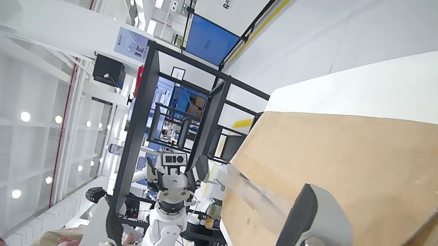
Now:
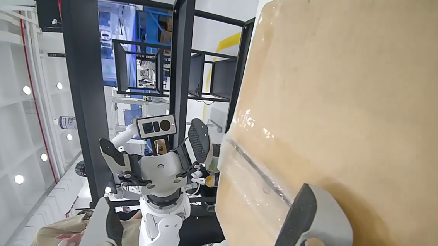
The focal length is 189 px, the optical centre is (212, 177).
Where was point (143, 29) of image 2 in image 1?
[176, 100]
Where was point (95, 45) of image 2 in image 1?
[149, 103]
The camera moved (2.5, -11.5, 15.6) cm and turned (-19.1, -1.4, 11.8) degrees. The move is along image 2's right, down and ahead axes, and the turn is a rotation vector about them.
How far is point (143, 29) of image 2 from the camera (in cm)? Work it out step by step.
Match in image 1: (176, 100)
Lens distortion: too large to triangulate
Depth ≈ 220.1 cm
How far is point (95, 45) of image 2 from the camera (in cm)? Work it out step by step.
Match in image 1: (149, 103)
Lens distortion: too large to triangulate
Depth ≈ 64.4 cm
